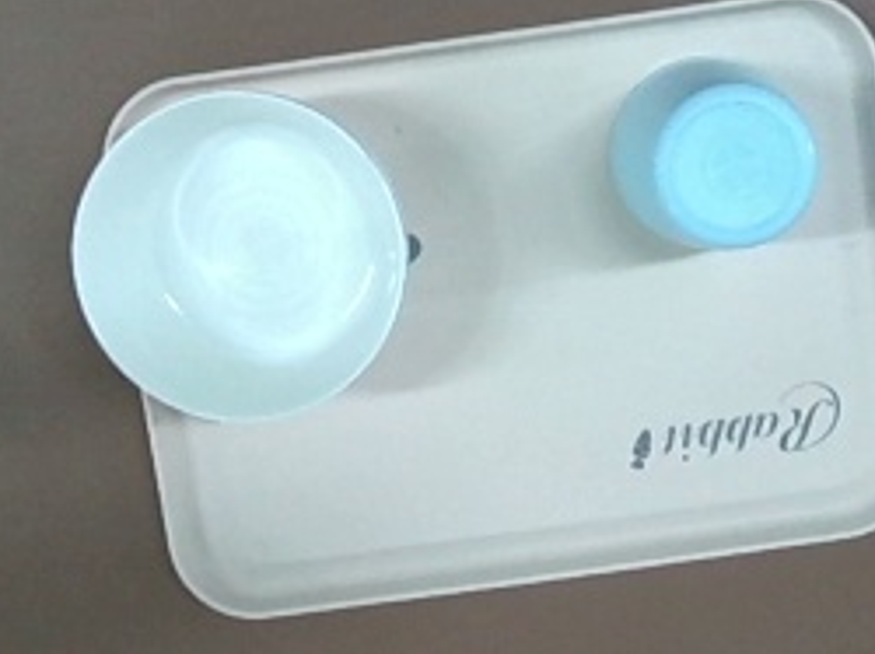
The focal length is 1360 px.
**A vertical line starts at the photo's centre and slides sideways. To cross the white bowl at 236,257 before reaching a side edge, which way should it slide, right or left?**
left

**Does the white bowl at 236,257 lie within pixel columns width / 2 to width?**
no

